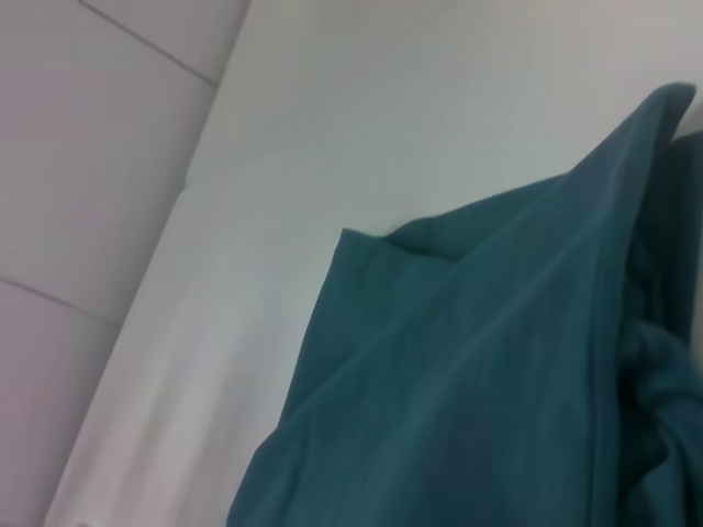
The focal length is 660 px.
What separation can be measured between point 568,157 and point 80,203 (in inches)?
30.04

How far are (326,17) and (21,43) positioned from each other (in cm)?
43.4

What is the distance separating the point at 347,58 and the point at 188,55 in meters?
0.472

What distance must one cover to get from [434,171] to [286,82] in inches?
15.26

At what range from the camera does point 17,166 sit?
0.877 m

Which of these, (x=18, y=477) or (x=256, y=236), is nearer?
(x=256, y=236)

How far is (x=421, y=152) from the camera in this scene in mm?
453

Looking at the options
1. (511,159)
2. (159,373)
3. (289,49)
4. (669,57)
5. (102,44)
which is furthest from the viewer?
(102,44)

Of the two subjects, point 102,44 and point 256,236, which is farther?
point 102,44

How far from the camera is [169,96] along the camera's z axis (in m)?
1.001

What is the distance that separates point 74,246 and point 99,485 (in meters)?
0.363

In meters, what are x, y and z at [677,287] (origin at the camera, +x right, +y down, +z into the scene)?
(0.117, 0.007, 0.245)

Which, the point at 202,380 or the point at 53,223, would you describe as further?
the point at 53,223

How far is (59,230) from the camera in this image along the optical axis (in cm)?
90.5

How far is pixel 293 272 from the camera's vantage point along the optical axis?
1.744 feet

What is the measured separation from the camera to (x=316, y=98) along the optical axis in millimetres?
662

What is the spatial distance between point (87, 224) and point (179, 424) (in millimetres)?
449

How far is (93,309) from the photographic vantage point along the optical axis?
92.5 cm

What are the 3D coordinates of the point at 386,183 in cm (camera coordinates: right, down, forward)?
(2.0, -5.9, 47.2)

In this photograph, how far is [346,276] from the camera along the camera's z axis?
419 millimetres

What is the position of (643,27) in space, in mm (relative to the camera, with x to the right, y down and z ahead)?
(140, -118, 331)

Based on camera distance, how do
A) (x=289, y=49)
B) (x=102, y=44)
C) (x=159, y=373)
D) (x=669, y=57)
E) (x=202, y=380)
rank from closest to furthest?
(x=669, y=57) → (x=202, y=380) → (x=159, y=373) → (x=289, y=49) → (x=102, y=44)

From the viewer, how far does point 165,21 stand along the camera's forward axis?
3.293 ft
